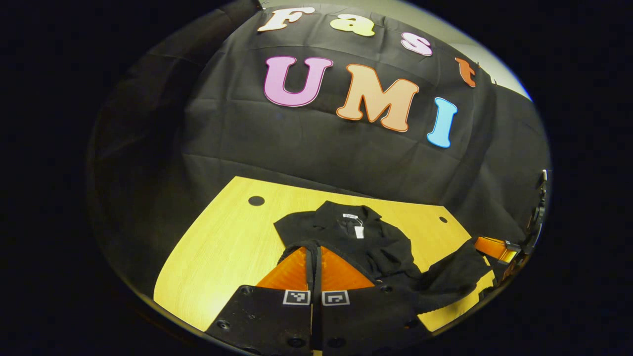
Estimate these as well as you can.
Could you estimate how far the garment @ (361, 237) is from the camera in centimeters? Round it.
36
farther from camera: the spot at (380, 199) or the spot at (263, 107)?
spot at (380, 199)
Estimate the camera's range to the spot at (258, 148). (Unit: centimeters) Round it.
68
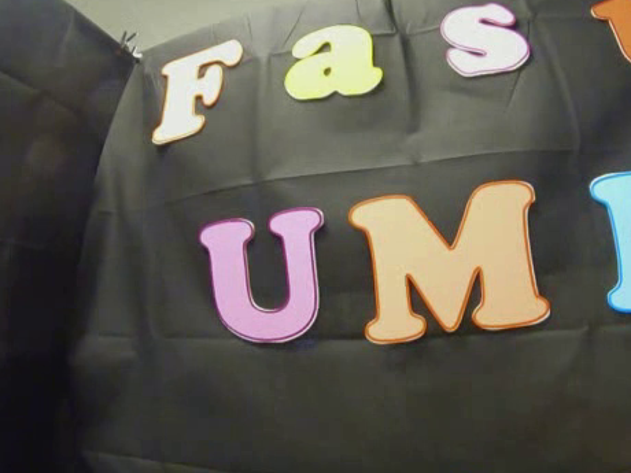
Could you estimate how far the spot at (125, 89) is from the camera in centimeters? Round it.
119
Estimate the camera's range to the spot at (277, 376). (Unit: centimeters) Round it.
81
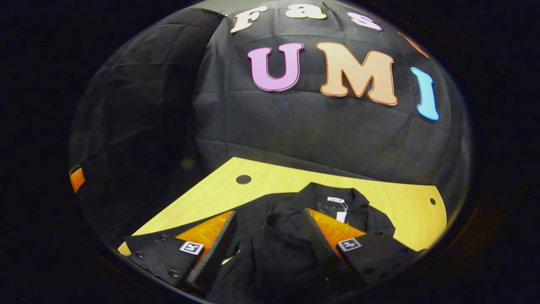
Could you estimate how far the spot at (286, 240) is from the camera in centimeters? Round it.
26
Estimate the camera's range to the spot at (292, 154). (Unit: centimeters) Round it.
73
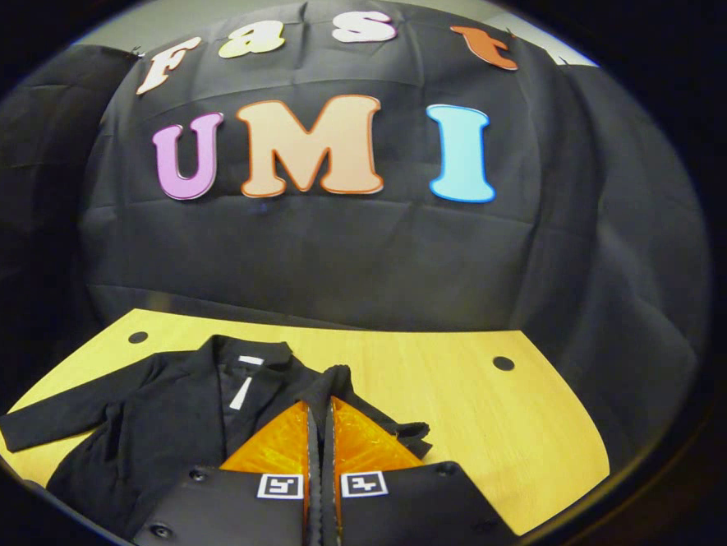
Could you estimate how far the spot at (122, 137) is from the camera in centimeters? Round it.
61
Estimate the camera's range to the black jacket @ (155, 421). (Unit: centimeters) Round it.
25
